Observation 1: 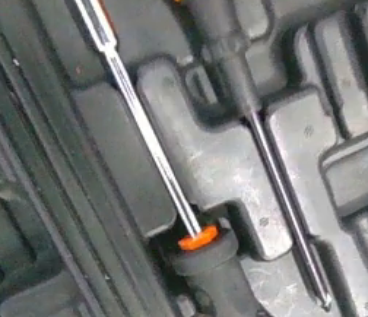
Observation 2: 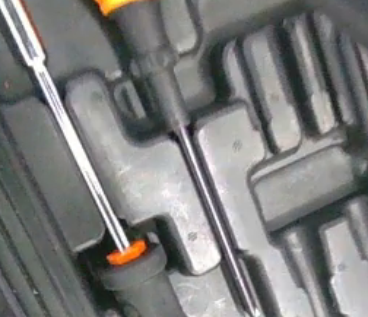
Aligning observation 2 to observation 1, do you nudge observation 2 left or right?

right

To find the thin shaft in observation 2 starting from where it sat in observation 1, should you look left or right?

left

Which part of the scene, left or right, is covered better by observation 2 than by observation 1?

right

